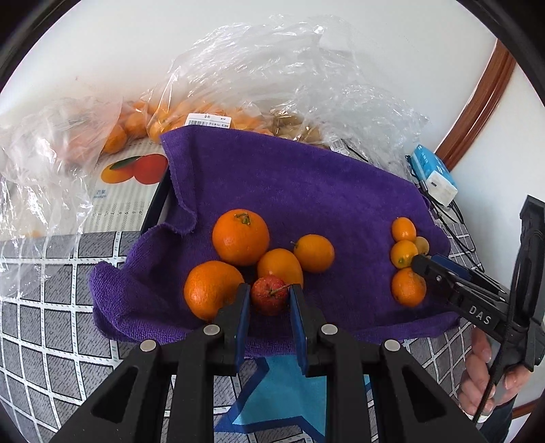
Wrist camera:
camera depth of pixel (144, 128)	21.3 cm.
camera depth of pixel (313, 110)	25.5 cm.
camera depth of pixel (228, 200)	19.2 cm.
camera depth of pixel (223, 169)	20.8 cm.
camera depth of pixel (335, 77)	24.1 cm.
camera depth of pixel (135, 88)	20.3 cm.
